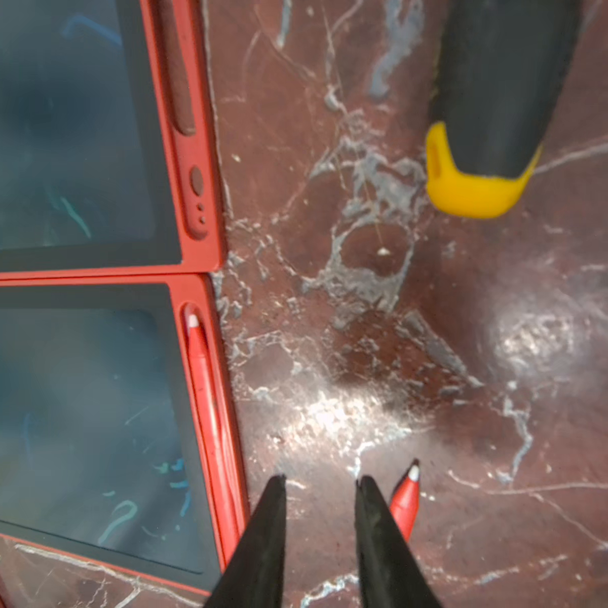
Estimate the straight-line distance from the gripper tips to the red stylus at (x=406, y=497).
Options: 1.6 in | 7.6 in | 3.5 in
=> 1.6 in
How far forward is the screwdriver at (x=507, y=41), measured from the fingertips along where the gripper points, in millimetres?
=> 15 mm
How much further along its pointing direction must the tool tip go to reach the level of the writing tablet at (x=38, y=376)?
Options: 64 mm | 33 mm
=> 64 mm
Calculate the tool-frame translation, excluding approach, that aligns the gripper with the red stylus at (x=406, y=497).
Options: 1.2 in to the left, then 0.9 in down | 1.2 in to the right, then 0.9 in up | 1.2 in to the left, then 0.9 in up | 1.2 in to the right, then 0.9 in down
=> 1.2 in to the right, then 0.9 in down
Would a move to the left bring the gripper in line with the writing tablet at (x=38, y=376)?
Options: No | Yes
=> Yes
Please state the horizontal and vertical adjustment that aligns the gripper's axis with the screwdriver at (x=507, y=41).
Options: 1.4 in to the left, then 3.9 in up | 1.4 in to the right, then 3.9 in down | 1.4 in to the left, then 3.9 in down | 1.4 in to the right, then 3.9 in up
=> 1.4 in to the right, then 3.9 in up
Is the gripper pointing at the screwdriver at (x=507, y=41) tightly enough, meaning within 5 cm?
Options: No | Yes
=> No
